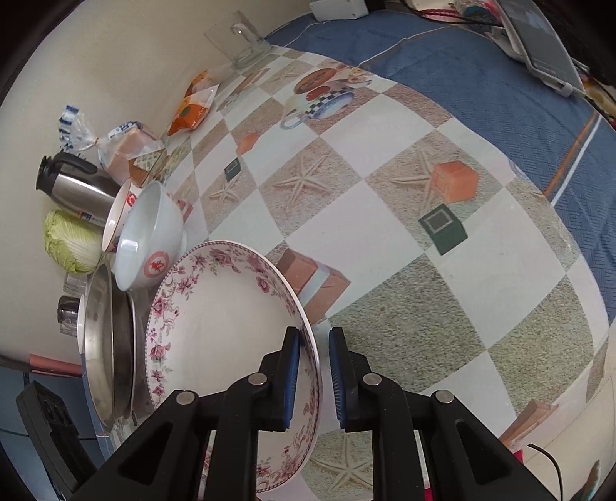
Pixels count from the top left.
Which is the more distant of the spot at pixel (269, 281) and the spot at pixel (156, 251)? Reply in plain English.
Measured from the camera, the farther of the spot at pixel (269, 281) and the spot at pixel (156, 251) is the spot at pixel (156, 251).
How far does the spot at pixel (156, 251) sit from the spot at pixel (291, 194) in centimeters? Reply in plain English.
Taking depth into account, the spot at pixel (291, 194) and the spot at pixel (156, 251) are 12.0 centimeters apart.
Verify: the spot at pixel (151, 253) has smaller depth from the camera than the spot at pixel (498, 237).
no
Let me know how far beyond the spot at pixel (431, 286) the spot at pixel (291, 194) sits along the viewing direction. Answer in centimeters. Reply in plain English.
From the camera, the spot at pixel (291, 194) is more distant than the spot at pixel (431, 286) by 5.6 centimeters.
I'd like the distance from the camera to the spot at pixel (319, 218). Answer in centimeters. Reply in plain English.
From the look of it, the spot at pixel (319, 218) is 15.1 centimeters from the camera.
